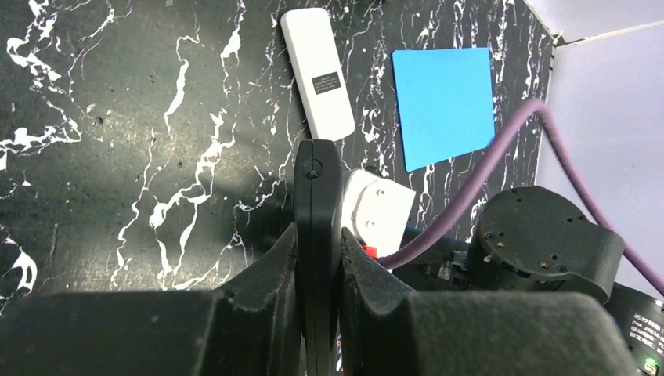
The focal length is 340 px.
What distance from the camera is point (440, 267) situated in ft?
0.813

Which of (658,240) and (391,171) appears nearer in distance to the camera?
(391,171)

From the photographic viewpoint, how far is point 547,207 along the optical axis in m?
0.190

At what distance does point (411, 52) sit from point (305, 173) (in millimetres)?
422

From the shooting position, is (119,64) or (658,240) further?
(658,240)

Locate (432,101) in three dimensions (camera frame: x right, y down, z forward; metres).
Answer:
(0.153, -0.129, 0.486)

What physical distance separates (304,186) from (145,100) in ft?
0.745

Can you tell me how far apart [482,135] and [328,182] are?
54.1 cm

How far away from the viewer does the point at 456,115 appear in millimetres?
520

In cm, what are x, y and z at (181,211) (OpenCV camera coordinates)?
(-12.2, 1.7, 28.4)

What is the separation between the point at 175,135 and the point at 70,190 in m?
0.083

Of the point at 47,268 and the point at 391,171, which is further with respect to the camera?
the point at 391,171

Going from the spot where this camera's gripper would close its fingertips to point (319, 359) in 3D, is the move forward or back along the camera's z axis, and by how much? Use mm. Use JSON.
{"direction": "back", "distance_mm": 33}

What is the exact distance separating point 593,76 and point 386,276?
0.951 m

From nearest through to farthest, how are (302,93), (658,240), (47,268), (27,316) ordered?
(27,316) → (47,268) → (302,93) → (658,240)

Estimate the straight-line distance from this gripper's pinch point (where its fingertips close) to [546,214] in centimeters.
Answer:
13.2

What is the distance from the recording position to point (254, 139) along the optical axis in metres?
0.322

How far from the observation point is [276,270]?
0.095 m

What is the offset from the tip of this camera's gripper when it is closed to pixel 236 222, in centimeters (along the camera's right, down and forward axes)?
(-8.1, 1.1, 16.7)

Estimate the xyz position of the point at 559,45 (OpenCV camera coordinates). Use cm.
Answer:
(57.4, -35.7, 82.1)

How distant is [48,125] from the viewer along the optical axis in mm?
227

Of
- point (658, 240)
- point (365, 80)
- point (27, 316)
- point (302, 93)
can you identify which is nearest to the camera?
point (27, 316)

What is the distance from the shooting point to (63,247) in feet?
0.773

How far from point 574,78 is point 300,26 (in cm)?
78.5

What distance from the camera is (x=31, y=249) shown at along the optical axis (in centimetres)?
22.5

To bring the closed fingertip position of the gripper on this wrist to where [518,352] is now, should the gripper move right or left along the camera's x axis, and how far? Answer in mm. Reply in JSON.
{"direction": "right", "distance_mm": 20}

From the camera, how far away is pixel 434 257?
0.252 meters
